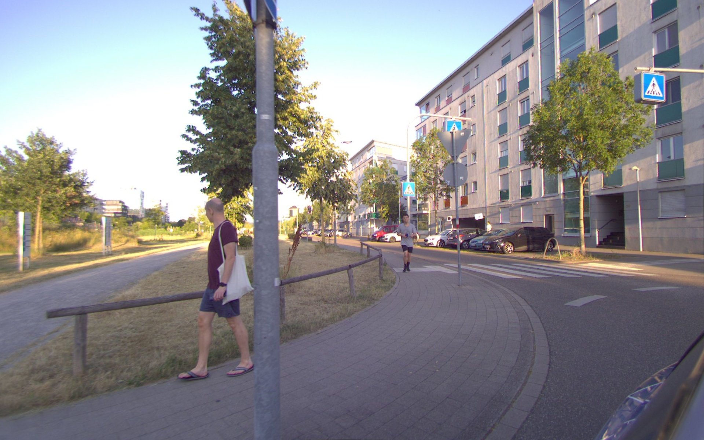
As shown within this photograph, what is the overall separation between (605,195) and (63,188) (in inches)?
1272

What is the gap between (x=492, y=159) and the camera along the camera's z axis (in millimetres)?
33878

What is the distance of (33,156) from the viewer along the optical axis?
19.4 m

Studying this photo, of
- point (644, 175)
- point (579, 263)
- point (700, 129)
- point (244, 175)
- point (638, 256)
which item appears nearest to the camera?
point (244, 175)

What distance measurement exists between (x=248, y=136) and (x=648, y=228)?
22785mm

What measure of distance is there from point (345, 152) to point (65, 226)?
28715 millimetres

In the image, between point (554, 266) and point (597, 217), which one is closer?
point (554, 266)

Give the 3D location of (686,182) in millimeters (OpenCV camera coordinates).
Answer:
(17078, -1607, 18327)

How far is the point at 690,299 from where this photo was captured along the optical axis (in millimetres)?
6981

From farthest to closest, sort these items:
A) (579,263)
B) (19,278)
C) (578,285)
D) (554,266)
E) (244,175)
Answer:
(579,263), (554,266), (19,278), (578,285), (244,175)

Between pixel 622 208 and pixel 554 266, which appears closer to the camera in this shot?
pixel 554 266

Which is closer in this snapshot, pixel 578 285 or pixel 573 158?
pixel 578 285

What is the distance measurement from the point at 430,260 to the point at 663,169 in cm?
1508

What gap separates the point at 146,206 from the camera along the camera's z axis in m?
48.9

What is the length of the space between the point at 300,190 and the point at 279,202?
15.5 metres

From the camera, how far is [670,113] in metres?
19.0

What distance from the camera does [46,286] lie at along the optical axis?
9.49 metres

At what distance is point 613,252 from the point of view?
59.0 feet

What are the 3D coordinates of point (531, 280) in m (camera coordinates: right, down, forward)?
(4.74, 1.60, 9.36)

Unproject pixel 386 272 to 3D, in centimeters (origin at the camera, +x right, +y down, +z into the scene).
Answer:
(118, 165, 1091)

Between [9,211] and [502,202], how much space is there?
38991 mm

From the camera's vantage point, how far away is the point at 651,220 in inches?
787

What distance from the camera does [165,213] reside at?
49.6 metres
